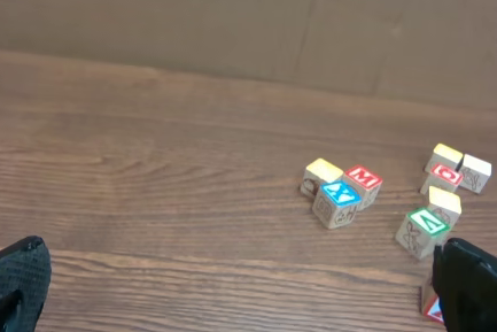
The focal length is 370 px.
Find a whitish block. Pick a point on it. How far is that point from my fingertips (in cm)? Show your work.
Where the fingertips would meet: pixel (235, 258), depth ~ 9.5 cm
Whitish block: pixel (475, 170), depth ~ 43.2 cm
Ahead = object depth - fingertip depth = 43.2 - 9.5 = 33.7 cm
Right of the fingertips ~ 27.7 cm
Down from the fingertips ~ 1.8 cm
Total distance = sqrt(ahead**2 + right**2 + down**2) = sqrt(33.7**2 + 27.7**2 + 1.8**2) = 43.7 cm
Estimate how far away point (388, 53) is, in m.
0.623
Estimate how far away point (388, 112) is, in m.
0.603
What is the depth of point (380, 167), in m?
0.459
